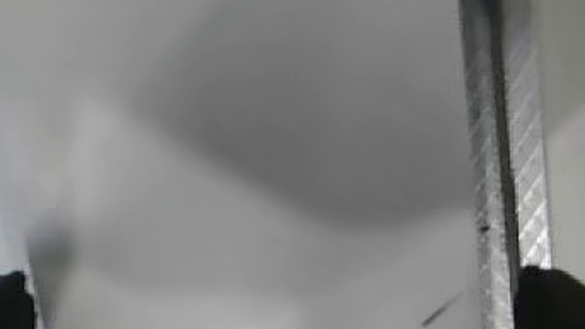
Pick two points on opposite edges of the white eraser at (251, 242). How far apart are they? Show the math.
Actual size ≈ 6.0 cm
Endpoints: (32, 266), (476, 219)
Size in the image = √((476 - 32)² + (266 - 219)²) = 446 px
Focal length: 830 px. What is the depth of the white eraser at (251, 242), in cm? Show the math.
Depth = focal length · actual size / size in the image = 830 · 6.0 / 446 = 11.2 cm
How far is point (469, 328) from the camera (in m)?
0.111
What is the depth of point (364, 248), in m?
0.109
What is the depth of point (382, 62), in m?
0.105
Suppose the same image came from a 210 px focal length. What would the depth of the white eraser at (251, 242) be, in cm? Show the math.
Depth = focal length · actual size / size in the image = 210 · 6.0 / 446 = 2.8 cm
